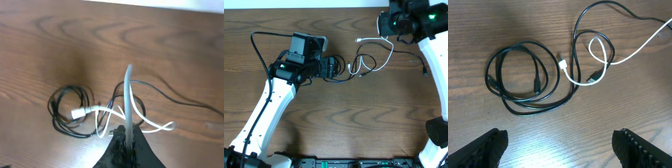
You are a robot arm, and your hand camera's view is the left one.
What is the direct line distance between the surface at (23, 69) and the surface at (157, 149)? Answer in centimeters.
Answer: Approximately 45.7 centimeters.
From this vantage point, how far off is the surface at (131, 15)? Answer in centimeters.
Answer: Approximately 44.6 centimeters.
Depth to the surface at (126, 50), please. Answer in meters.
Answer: Approximately 0.432 meters.
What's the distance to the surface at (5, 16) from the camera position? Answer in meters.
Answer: Approximately 0.535 meters.
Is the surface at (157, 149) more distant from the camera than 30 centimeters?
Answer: Yes.
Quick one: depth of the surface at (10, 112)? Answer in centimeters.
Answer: Approximately 47.1 centimeters.
